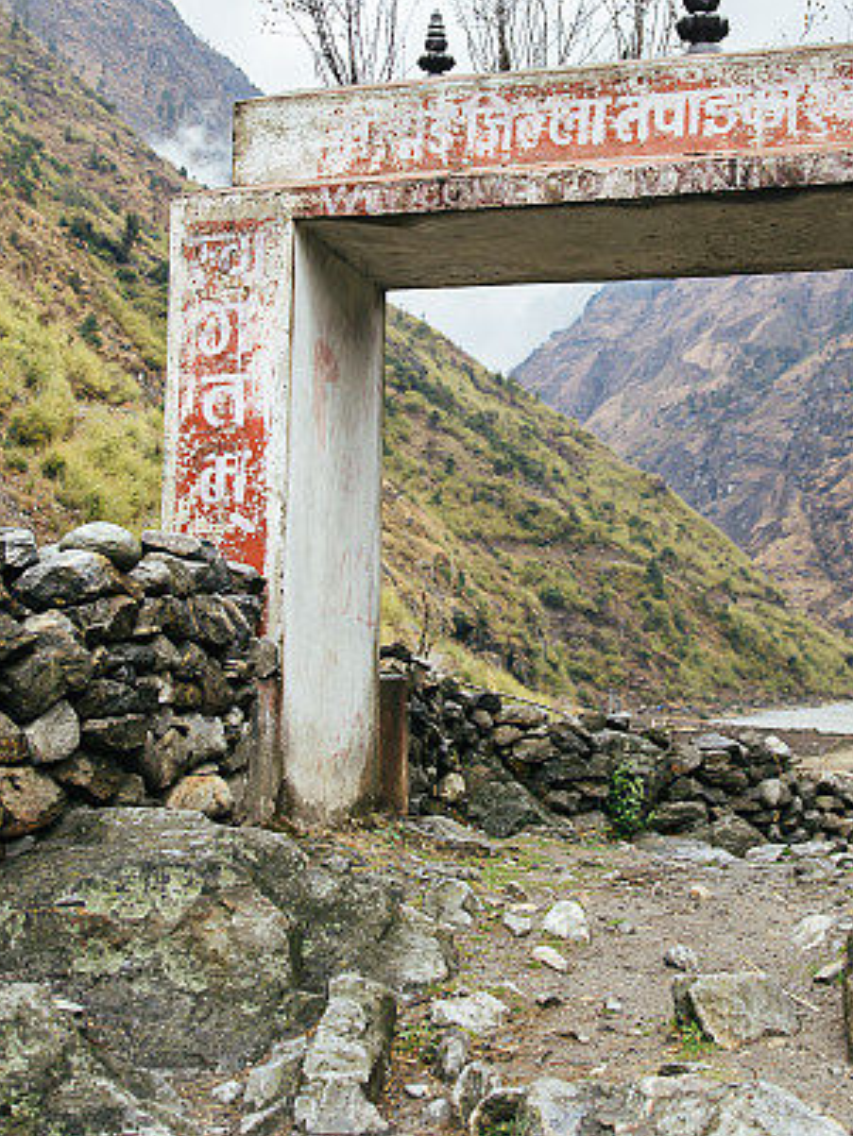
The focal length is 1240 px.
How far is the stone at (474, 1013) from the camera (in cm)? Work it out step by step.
Opposite edges: (432, 1001), (503, 1021)
Physical size ≈ 28.8 cm
Size in the image = sqrt((503 - 432)^2 + (1021 - 1001)^2) = 74 px
Depth = focal length * physical size / size in the image = 1240 * 28.8 / 74 = 482.6 cm
